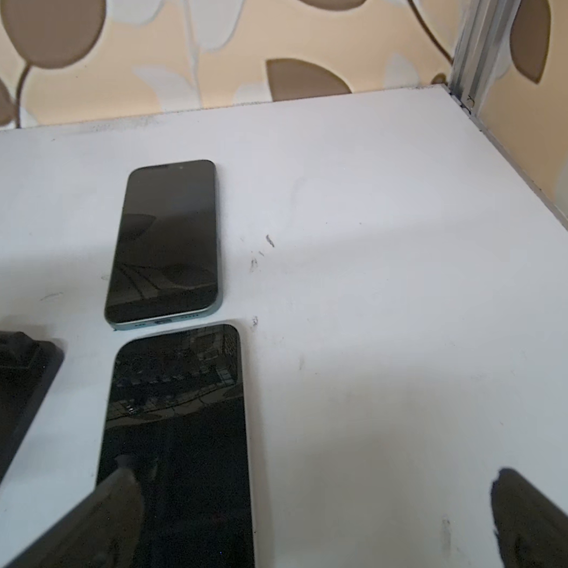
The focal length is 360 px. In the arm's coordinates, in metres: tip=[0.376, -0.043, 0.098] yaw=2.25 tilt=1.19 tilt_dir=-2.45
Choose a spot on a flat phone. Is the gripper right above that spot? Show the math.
Flat phone: at (178, 460)
Where the gripper would land: (314, 548)
Offset right in the image ≈ -0.067 m
Offset up in the image ≈ 0.033 m
Image right, in the arm's axes = (cos(yaw), sin(yaw)) = (cos(2.25), sin(2.25)) = (-0.628, 0.778)
Image up, in the arm's axes = (-sin(yaw), cos(yaw)) = (-0.778, -0.628)
Move = offset right × image right + offset up × image up = -0.067 × (-0.628, 0.778) + 0.033 × (-0.778, -0.628) = (0.016, -0.073) m
Goal = tip + move = (0.376, -0.043) + (0.016, -0.073) = (0.392, -0.116) m
Length of the move = √(0.016² + (-0.073)²) = 0.075 m
Lined up (within 0.02 m)? 0.075 ≥ 0.02, so no
